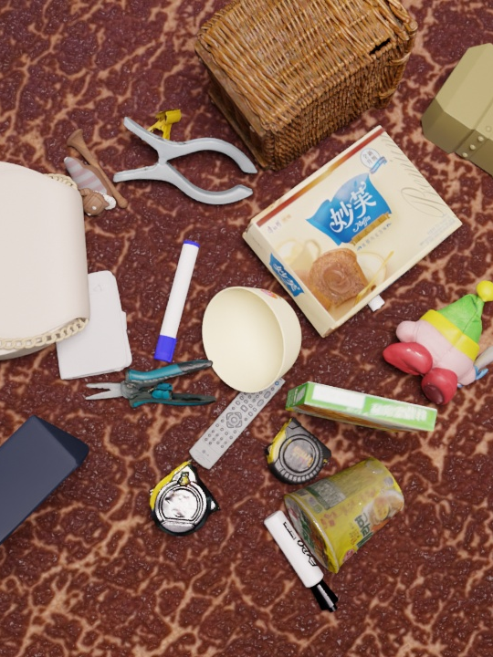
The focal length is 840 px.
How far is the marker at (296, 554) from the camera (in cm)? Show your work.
Edges: (271, 514), (334, 610)
Actual size across the view ~ 12.9 cm
Size in pixels = sqrt((334 - 271)**2 + (610 - 514)**2) = 115 px
Depth = focal length * actual size / size in pixels = 840 * 12.9 / 115 = 94.2 cm
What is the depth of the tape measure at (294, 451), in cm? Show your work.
Edges: (273, 437), (317, 475)
Actual size across the view ~ 6.6 cm
Size in pixels = sqrt((317 - 273)**2 + (475 - 437)**2) = 58 px
Depth = focal length * actual size / size in pixels = 840 * 6.6 / 58 = 95.6 cm
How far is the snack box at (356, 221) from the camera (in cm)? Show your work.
Edges: (280, 285), (420, 173)
Actual size across the view ~ 20.6 cm
Size in pixels = sqrt((420 - 280)**2 + (285 - 173)**2) = 179 px
Depth = focal length * actual size / size in pixels = 840 * 20.6 / 179 = 96.7 cm
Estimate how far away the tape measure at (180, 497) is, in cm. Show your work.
Edges: (155, 522), (205, 485)
Actual size across the view ~ 7.0 cm
Size in pixels = sqrt((205 - 155)**2 + (522 - 485)**2) = 62 px
Depth = focal length * actual size / size in pixels = 840 * 7.0 / 62 = 94.8 cm
